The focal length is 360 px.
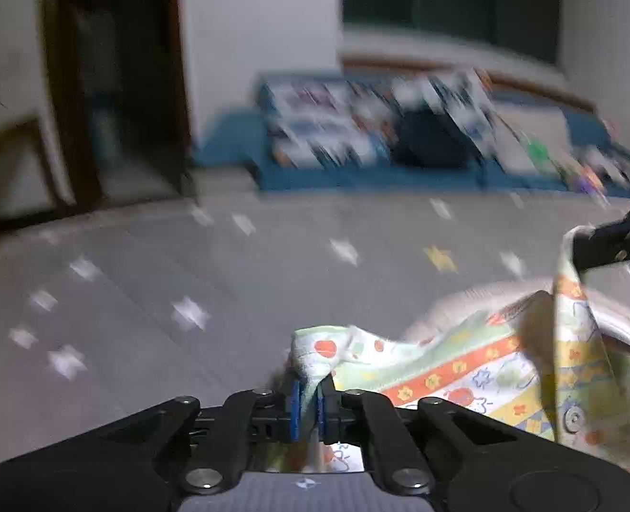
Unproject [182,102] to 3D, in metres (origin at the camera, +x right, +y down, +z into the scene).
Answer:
(-0.714, -0.855, 1.728)

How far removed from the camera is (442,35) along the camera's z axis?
2.26 metres

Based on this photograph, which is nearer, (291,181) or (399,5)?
(291,181)

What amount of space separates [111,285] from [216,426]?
264mm

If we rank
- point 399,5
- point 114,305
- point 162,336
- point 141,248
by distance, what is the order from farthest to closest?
point 399,5 → point 141,248 → point 114,305 → point 162,336

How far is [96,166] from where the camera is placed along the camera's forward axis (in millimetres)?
2109

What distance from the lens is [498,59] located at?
7.281 feet

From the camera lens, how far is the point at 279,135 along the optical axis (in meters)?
1.52

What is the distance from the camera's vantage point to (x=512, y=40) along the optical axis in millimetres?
2260

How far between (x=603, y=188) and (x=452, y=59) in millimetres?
1421

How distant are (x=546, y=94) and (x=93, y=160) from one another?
10.846ft

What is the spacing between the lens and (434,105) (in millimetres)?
1597

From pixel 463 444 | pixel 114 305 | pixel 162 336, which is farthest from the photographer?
pixel 114 305

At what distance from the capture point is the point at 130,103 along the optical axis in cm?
330.5

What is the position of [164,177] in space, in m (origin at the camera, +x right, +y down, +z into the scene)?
(-1.110, -0.603, 2.434)

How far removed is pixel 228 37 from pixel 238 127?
0.73m

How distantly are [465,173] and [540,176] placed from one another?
0.55m

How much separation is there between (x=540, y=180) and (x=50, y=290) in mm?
1929

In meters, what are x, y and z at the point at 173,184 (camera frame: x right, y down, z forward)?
(-0.986, -0.519, 2.317)

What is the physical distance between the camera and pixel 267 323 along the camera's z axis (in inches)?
9.82

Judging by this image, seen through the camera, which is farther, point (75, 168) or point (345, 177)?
point (75, 168)

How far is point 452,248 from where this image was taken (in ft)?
1.11

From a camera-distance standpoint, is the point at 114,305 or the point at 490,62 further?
the point at 490,62
